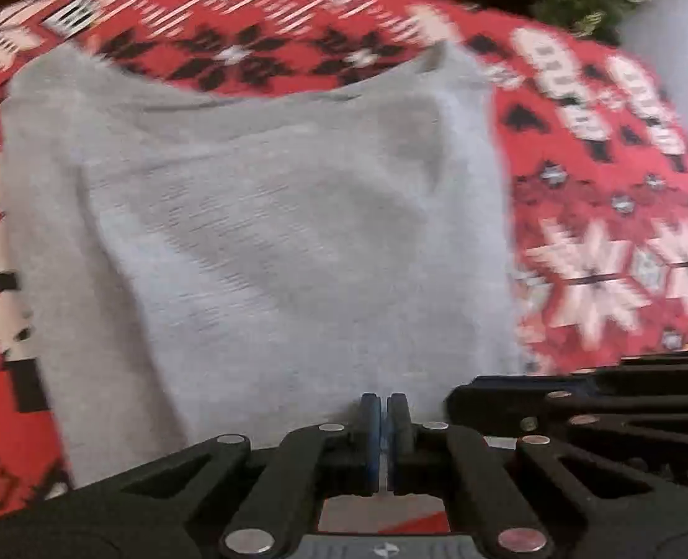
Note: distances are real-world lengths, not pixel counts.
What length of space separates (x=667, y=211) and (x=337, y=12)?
0.30m

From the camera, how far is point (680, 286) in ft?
0.93

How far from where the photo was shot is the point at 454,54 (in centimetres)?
26.2

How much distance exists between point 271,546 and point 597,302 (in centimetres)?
25.4

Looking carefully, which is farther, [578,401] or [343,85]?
[343,85]

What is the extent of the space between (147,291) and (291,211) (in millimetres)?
69

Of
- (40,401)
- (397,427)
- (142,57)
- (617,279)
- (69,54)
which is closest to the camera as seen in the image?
(397,427)

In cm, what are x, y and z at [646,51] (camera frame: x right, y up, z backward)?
(81.1, 64.8, -95.4)

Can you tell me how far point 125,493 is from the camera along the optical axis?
0.224ft

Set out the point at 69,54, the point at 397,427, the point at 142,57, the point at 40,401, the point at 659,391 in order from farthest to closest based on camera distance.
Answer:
the point at 142,57, the point at 69,54, the point at 40,401, the point at 659,391, the point at 397,427

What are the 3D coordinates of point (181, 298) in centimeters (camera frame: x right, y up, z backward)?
(-6.2, -0.7, -16.7)

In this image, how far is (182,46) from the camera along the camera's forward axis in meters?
0.24

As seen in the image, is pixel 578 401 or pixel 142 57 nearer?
pixel 578 401

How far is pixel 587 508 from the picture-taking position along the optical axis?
0.195 feet

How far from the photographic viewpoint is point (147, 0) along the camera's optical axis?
24.2cm

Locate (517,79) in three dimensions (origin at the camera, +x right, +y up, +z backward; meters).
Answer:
(0.127, 0.154, -0.308)

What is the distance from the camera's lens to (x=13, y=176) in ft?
0.57

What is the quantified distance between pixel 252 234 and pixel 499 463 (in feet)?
0.45

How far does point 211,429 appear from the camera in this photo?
15.2 centimetres

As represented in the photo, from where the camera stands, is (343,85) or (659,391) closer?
(659,391)

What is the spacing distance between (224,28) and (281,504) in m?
0.27

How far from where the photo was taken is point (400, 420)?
0.12 m

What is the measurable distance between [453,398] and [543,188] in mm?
163
